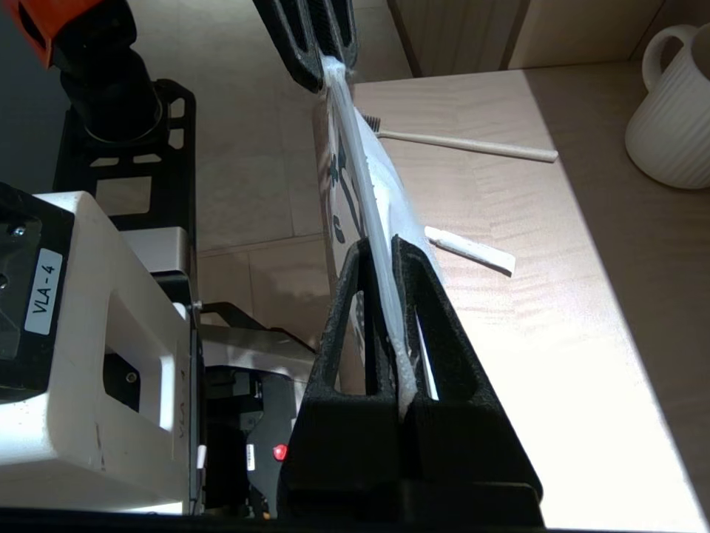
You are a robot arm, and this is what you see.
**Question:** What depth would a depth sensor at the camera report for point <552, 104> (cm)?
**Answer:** 45.9

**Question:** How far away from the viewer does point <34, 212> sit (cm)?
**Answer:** 22.4

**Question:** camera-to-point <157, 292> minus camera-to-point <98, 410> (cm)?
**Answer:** 13.7

